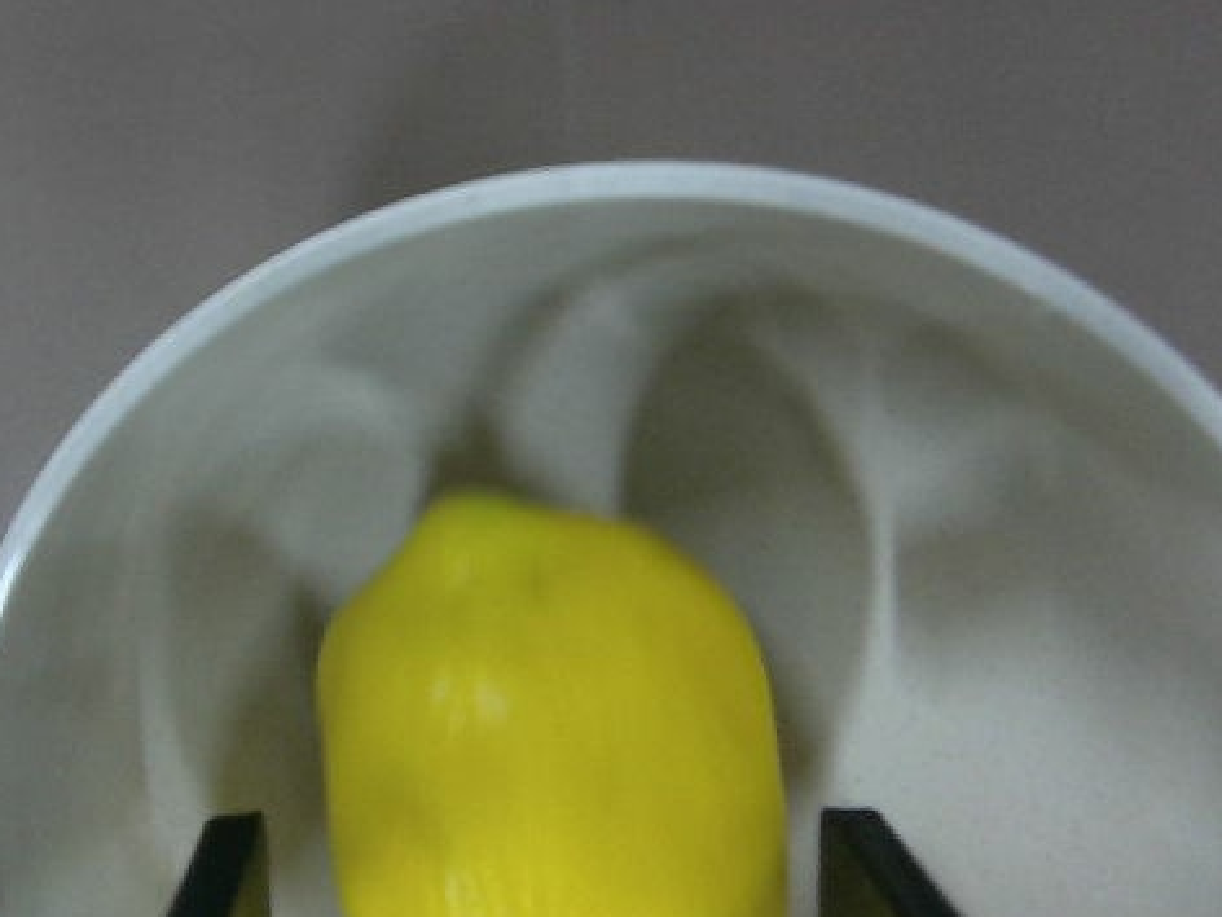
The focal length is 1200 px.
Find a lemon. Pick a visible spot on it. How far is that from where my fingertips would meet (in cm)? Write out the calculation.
Where the fingertips would meet: pixel (539, 863), depth ≈ 16.0 cm
Lemon: pixel (557, 799), depth ≈ 13.7 cm
Forward = object depth - fingertip depth = 13.7 - 16.0 = -2.3 cm
Right of the fingertips ≈ 0.0 cm
Down from the fingertips ≈ -1.6 cm
Distance = √(forward² + right² + down²) = √((-2.3)² + 0.0² + (-1.6)²) = 2.8 cm
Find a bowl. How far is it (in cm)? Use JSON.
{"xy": [982, 514], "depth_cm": 17.9}
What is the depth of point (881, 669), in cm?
19.1
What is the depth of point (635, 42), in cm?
17.5
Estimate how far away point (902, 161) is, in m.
0.175
